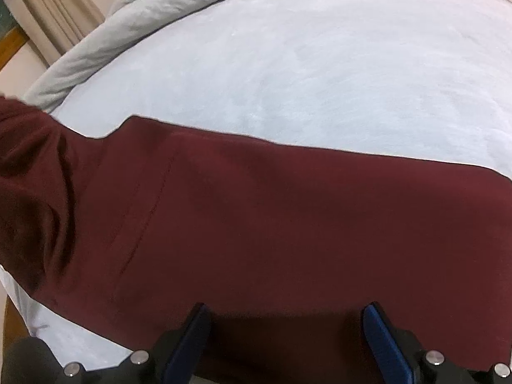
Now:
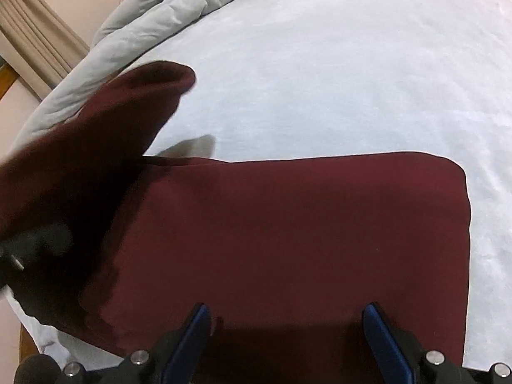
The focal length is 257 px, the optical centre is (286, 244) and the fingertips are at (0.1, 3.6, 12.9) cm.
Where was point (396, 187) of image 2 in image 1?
[460, 197]
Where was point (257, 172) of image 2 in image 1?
[306, 158]
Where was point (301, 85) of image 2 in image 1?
[345, 75]
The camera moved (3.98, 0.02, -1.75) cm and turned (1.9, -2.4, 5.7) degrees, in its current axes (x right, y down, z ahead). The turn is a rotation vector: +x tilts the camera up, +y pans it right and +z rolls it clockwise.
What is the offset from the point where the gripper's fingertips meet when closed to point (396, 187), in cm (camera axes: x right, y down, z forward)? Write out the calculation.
In image 1: (460, 197)
Lens distortion: too large to triangulate
Depth by eye ≈ 14.0 cm
Right of the camera ≈ 6.6 cm
Down from the camera ≈ -3.4 cm
Offset = (right, down, depth) − fingertips = (6.6, -3.4, 14.0) − (0.1, 3.6, 12.9) = (6.5, -7.0, 1.1) cm
Between the fingers? no
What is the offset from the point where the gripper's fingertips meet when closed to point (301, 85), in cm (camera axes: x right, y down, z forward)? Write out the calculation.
In image 1: (345, 75)
Lens distortion: too large to triangulate
Depth by eye ≈ 24.8 cm
Right of the camera ≈ 1.7 cm
Down from the camera ≈ -18.0 cm
Offset = (right, down, depth) − fingertips = (1.7, -18.0, 24.8) − (0.1, 3.6, 12.9) = (1.6, -21.6, 11.9) cm
Between the fingers? no
